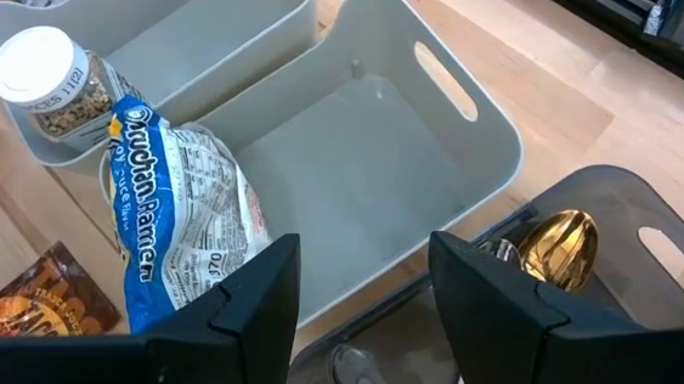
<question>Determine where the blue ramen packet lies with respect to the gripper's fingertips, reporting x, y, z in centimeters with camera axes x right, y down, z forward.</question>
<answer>(-8.1, -1.2, 5.7)</answer>
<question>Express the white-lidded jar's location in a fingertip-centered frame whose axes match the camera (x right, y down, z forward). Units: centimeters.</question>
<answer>(-15.6, -7.1, 8.4)</answer>
